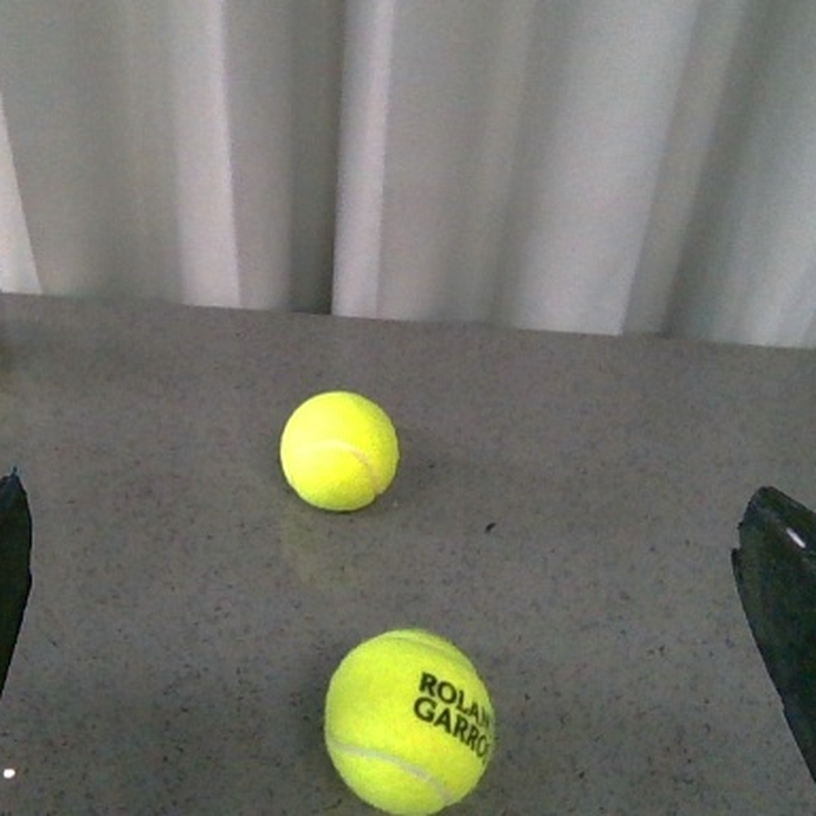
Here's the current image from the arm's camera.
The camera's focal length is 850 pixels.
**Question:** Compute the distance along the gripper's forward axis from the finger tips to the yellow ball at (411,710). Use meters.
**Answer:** I'd say 0.123 m.

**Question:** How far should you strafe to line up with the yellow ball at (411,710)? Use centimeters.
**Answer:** About 3.3 cm to the right, I think.

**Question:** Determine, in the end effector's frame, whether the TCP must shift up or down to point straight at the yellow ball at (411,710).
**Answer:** The gripper should go down.

